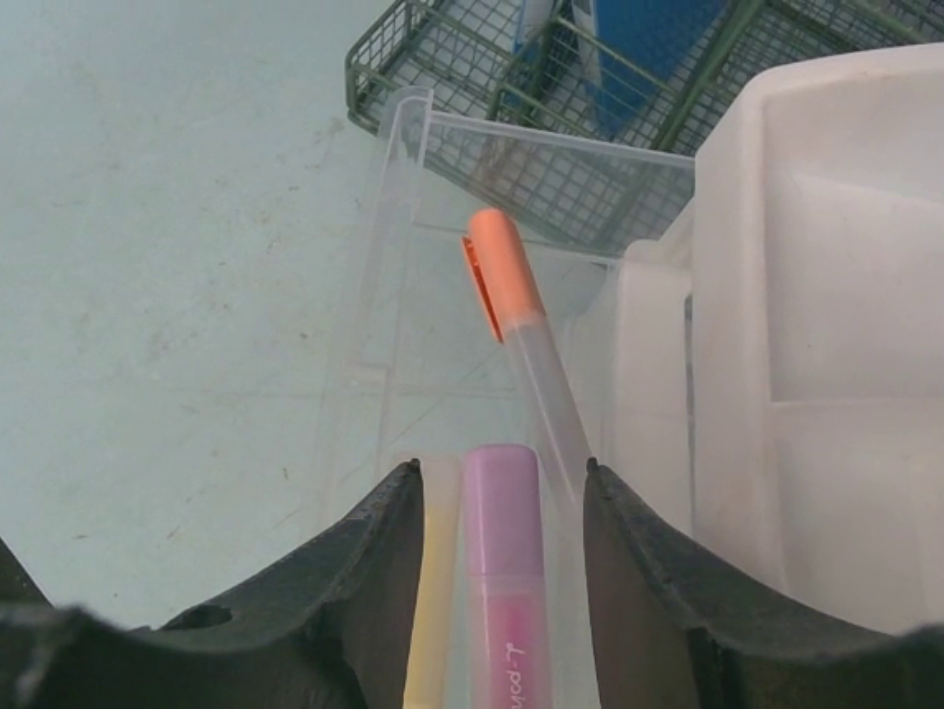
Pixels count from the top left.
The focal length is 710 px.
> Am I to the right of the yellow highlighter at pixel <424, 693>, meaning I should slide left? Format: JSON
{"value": true}
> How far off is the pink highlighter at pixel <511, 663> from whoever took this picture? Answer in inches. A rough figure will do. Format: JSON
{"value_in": 8}
